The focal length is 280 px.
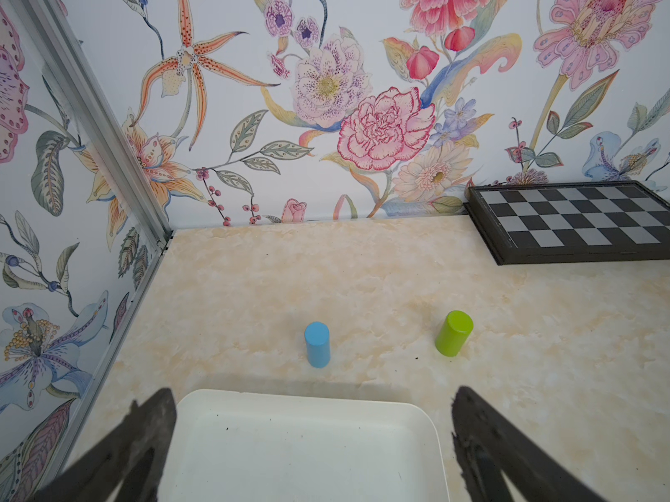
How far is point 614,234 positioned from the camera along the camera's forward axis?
473mm

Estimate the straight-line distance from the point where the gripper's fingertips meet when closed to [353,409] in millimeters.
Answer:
245

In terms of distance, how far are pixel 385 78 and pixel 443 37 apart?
8.6cm

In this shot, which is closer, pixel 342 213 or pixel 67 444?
pixel 67 444

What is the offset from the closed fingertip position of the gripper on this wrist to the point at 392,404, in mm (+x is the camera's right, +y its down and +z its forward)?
(64, 99, 202)

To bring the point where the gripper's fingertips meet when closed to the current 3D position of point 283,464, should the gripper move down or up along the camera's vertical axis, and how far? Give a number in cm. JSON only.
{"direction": "down", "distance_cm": 16.0}

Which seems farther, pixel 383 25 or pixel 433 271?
pixel 433 271

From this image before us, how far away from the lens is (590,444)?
1.039 feet

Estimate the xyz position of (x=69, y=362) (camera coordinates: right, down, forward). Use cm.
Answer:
(-36.5, 14.3, 36.5)

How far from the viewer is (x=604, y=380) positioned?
0.36 meters

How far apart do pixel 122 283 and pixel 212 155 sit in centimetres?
26.2

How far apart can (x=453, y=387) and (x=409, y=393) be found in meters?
0.05

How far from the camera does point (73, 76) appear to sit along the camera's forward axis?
0.35 meters

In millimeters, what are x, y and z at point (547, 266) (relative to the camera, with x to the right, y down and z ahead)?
(338, 23, 478)

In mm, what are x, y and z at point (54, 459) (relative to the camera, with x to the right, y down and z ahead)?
(-351, 244, 333)

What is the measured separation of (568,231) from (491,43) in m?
0.30

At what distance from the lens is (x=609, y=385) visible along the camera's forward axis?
35.6 centimetres

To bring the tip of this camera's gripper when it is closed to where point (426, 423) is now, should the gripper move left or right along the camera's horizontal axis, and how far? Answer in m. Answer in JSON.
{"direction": "right", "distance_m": 0.097}

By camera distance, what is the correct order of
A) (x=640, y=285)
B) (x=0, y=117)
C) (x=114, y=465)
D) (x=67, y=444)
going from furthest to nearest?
(x=640, y=285) > (x=67, y=444) > (x=0, y=117) > (x=114, y=465)

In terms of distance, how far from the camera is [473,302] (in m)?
0.43

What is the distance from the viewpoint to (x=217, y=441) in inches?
12.08

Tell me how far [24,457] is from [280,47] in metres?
0.57

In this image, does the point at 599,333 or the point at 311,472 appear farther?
the point at 599,333

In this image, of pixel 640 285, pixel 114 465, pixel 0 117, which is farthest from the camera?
pixel 640 285

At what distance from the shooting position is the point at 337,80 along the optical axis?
16.41 inches

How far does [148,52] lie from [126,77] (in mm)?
54

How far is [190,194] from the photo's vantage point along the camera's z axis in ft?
1.73
